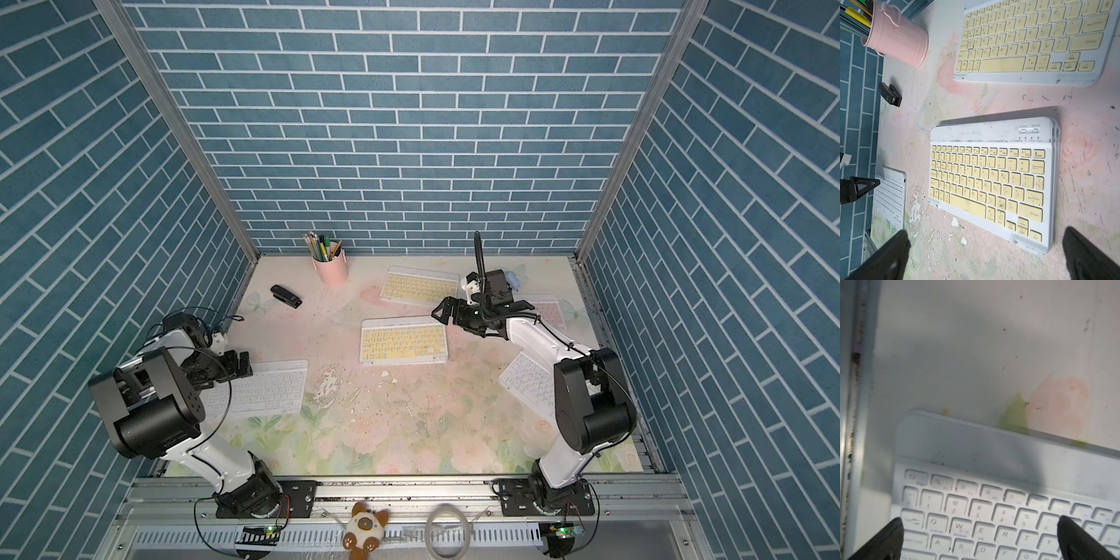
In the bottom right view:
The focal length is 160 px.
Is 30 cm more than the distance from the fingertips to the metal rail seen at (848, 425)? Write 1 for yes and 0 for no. 1
